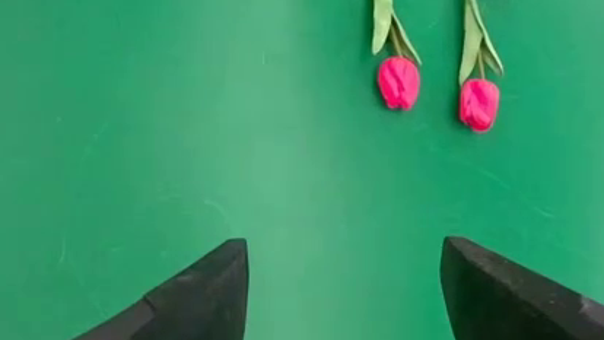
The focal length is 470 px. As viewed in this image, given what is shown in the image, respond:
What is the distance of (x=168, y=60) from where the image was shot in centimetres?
39.6

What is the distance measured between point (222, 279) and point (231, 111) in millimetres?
327

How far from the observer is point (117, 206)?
360 millimetres

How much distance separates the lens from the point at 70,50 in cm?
37.9

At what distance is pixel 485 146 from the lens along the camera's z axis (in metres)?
0.452

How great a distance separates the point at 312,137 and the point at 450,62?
0.536 feet

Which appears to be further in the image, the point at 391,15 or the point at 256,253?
the point at 391,15

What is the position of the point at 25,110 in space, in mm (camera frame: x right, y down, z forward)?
(-213, -46, 360)

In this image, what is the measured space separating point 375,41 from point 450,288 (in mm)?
367

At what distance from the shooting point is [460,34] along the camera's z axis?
0.472 metres

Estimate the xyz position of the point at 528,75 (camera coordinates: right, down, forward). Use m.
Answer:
(0.230, -0.096, 0.482)

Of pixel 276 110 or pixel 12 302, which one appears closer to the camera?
pixel 12 302

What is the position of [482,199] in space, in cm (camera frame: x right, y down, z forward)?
(16.7, 2.7, 43.9)

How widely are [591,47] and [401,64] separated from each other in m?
0.237

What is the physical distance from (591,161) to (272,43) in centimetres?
34.1

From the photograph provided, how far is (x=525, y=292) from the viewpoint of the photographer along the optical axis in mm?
75

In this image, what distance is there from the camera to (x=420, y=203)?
42.3cm

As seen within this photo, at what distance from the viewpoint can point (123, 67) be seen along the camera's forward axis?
1.265 ft

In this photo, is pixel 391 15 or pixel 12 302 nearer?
pixel 12 302

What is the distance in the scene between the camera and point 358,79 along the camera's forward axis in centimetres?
43.4

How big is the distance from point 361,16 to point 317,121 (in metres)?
0.116
